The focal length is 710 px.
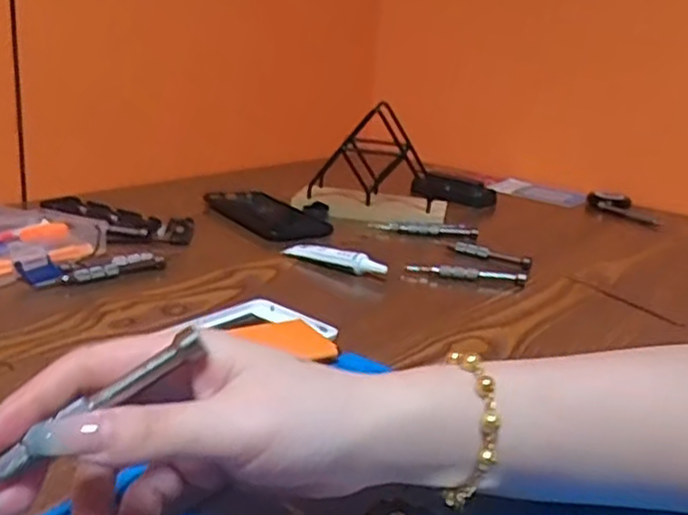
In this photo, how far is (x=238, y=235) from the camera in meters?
0.714

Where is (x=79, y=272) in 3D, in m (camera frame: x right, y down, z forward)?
(-0.202, 0.012, 0.546)

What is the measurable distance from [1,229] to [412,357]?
380mm

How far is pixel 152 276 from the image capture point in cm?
57.5

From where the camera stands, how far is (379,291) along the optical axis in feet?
1.971

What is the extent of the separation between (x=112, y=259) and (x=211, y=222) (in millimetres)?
186

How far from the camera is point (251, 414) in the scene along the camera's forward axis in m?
0.231

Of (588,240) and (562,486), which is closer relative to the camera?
(562,486)

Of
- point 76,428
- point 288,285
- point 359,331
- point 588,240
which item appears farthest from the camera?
point 588,240

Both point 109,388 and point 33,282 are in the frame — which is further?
point 33,282

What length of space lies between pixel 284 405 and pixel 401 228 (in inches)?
20.87

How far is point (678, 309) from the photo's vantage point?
0.584 meters

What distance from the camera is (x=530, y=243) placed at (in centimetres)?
85.4

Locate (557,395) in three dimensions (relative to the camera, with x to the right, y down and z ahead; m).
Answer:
(0.088, 0.057, 0.290)

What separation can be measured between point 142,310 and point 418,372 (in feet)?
0.919

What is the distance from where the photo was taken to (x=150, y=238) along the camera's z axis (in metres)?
0.653

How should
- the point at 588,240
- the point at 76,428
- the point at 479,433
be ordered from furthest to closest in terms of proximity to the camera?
the point at 588,240 → the point at 479,433 → the point at 76,428

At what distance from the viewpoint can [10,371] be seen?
40.6 cm

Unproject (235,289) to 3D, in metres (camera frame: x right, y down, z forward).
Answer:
(-0.085, 0.025, 0.561)

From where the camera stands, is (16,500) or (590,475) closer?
(16,500)

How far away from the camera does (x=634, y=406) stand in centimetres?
29.8

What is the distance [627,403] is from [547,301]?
0.286 m

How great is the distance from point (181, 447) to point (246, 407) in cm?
2.3
